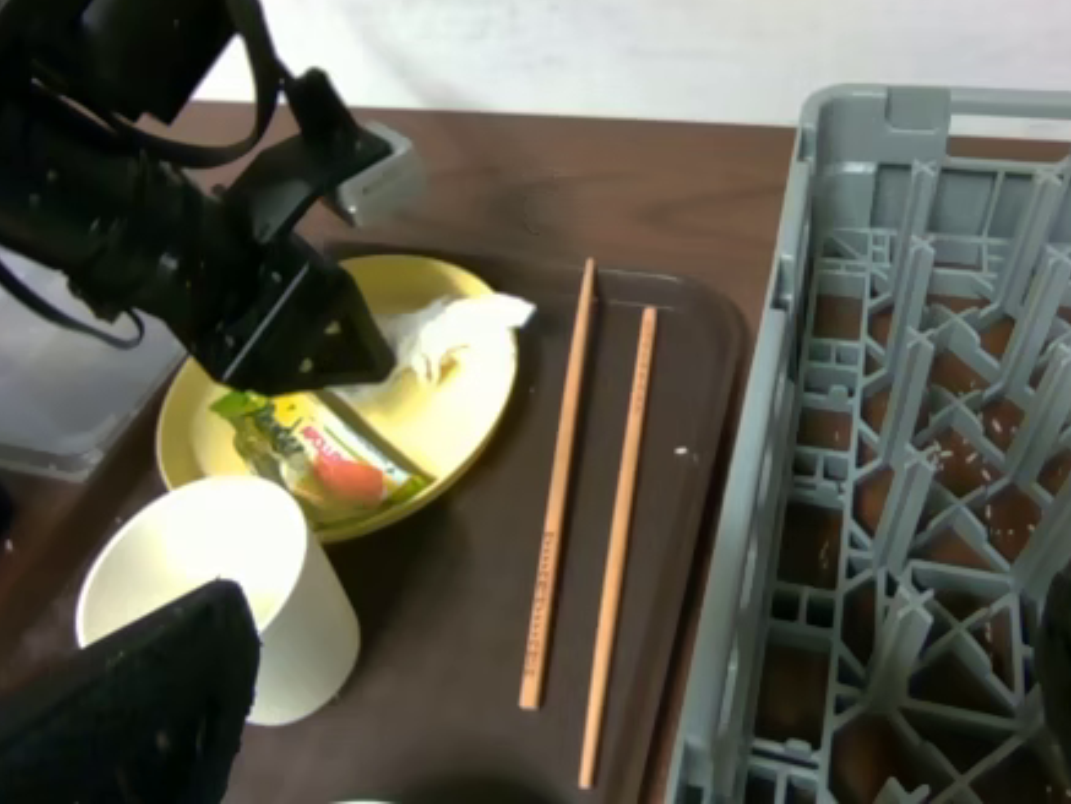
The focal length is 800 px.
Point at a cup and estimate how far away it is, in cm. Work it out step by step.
Location: (226, 530)
Endpoints: (115, 536), (356, 646)
Size in the image = √((356 - 115)² + (646 - 536)²) = 265 px
Real size ≈ 9.7 cm
Distance from the camera = focal length · real size / size in the image = 800 · 9.7 / 265 = 29.3 cm
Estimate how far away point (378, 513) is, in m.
0.362
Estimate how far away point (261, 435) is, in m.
0.396
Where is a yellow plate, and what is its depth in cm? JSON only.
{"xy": [432, 420], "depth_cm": 40.5}
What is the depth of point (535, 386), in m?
0.417
